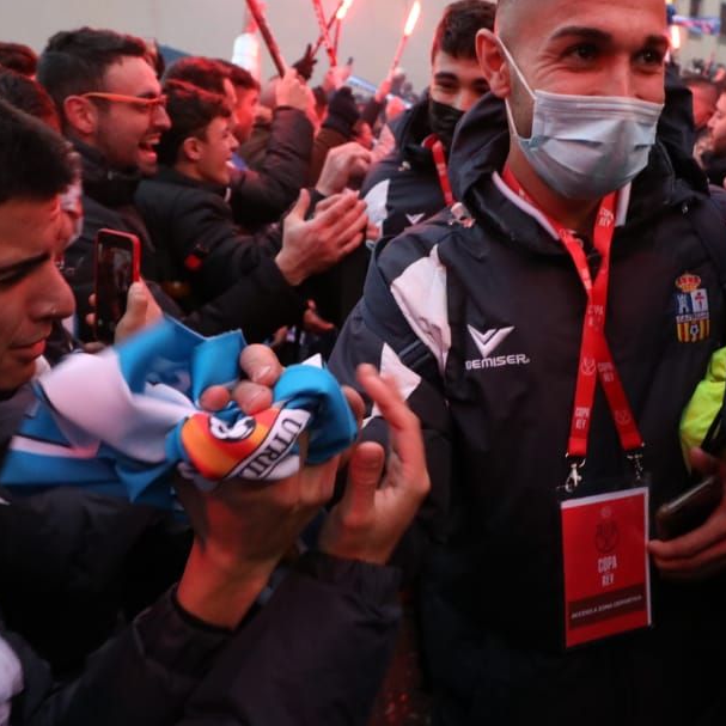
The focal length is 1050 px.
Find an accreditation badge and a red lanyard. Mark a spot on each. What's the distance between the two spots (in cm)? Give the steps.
Accreditation badge: at (605, 565), depth ≈ 119.9 cm
Red lanyard: at (592, 333), depth ≈ 120.4 cm
Difference across the image ≈ 26.4 cm
Depth difference = 120.4 - 119.9 = 0.5 cm
Distance = √(difference across the image² + depth difference²) = √(26.4² + 0.5²) = 26.4 cm
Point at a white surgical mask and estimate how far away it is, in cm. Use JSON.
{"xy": [586, 139], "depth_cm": 125.5}
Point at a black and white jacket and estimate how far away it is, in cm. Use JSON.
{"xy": [512, 467], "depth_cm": 119.4}
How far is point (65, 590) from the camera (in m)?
1.183
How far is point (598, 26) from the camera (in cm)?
128.2
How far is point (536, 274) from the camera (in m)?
1.228
